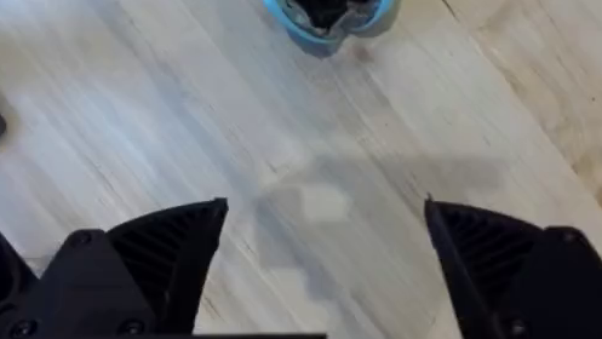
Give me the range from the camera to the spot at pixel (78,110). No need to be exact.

414 mm

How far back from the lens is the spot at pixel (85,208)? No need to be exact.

420 mm

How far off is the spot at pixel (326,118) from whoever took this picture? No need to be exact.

396 mm

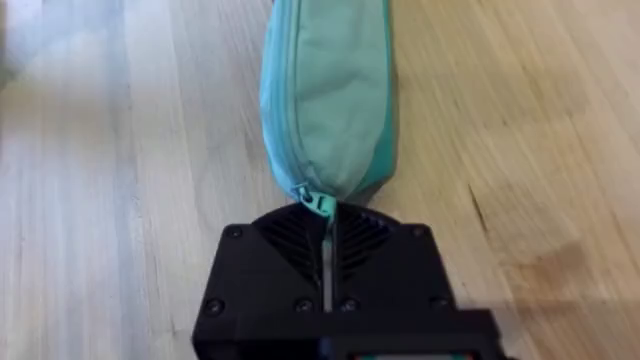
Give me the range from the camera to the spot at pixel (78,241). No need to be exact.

281 mm

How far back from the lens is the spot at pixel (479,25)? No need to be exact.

249 mm

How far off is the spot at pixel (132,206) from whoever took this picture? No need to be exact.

278 mm

